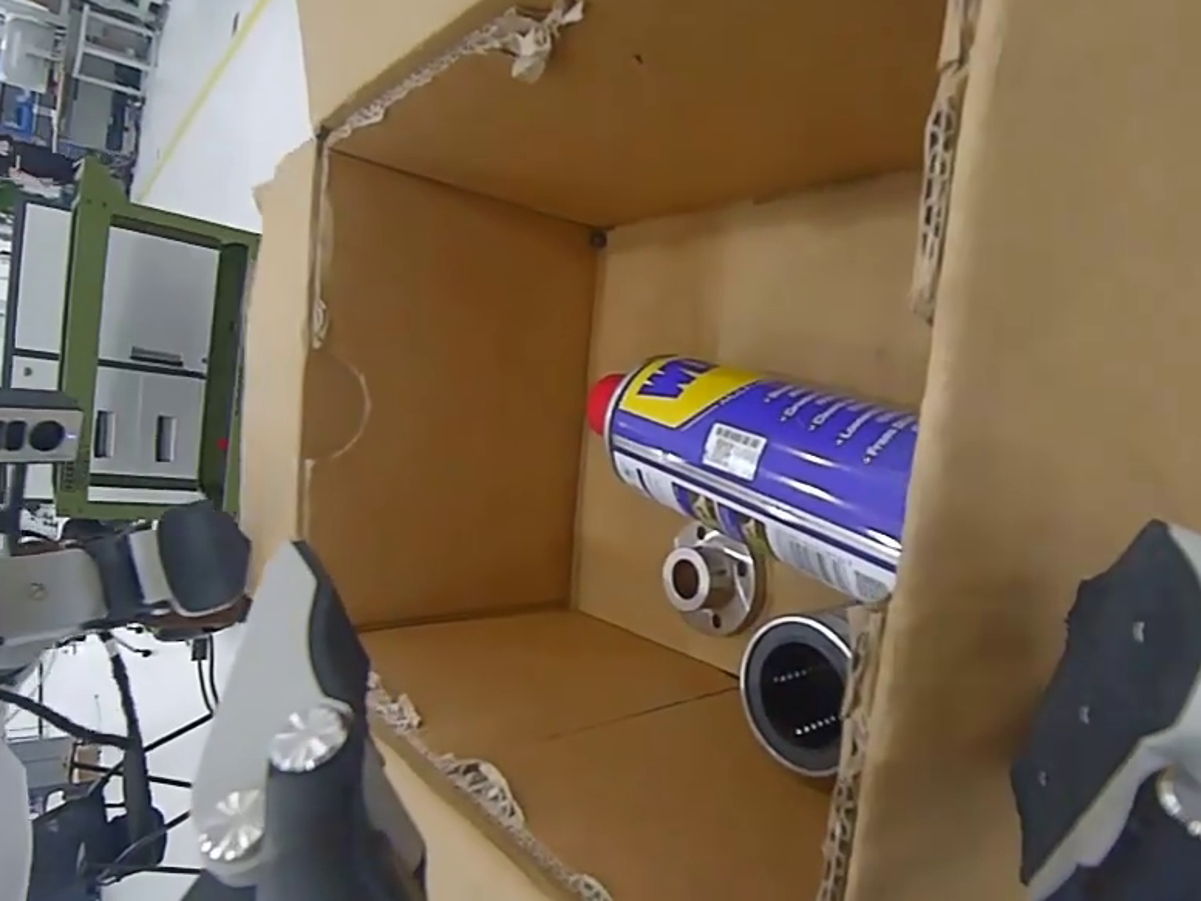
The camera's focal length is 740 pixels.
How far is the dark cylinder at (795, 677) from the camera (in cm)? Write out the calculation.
True size ≈ 5.1 cm
Endpoints: (795, 614), (795, 773)
Size in pixels = 773 - 614 = 159 px
Distance from the camera = focal length * true size / size in pixels = 740 * 5.1 / 159 = 23.7 cm
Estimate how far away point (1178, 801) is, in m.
0.07
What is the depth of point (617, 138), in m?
0.28
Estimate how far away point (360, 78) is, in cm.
26.1
